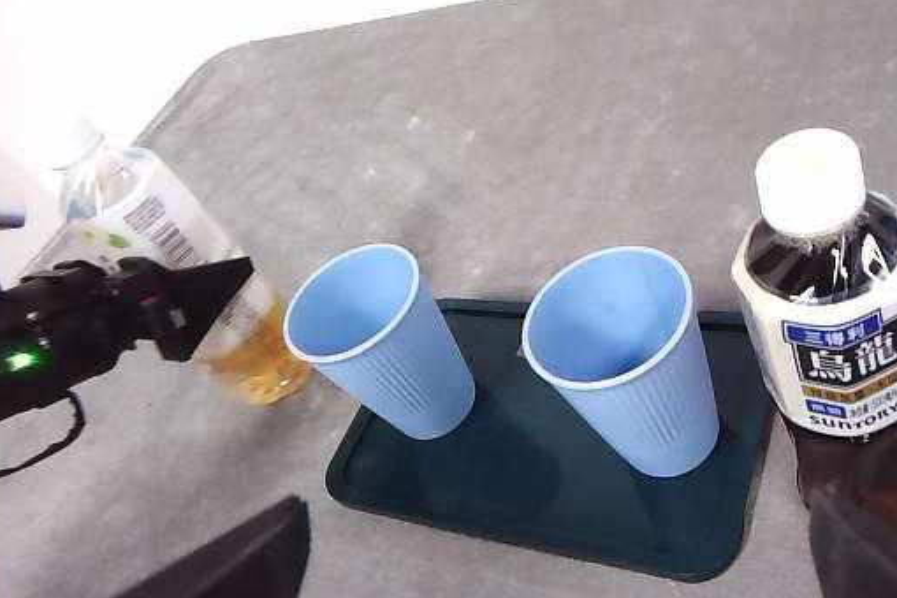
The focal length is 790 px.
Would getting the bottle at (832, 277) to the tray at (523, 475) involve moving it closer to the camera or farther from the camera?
Farther
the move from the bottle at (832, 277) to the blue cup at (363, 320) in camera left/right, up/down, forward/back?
Left: 20 cm, down: 1 cm and forward: 23 cm
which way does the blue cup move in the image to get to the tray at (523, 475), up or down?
Down
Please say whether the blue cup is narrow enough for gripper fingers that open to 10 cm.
Yep
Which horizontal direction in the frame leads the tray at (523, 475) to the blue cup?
Left
